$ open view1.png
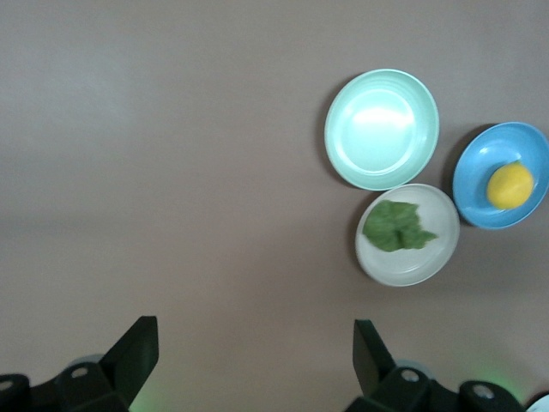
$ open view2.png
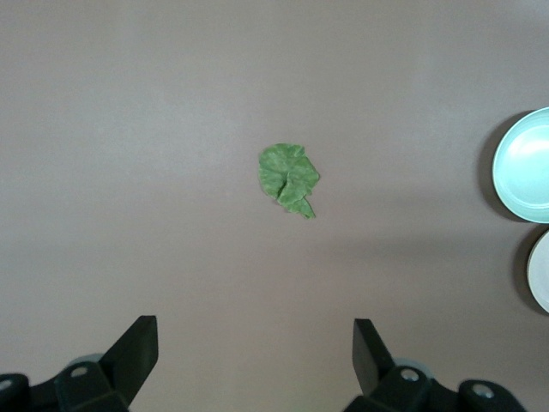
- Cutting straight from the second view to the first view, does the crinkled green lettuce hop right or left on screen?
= right
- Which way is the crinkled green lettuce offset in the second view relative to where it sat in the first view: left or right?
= left
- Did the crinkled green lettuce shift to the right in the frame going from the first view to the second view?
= no
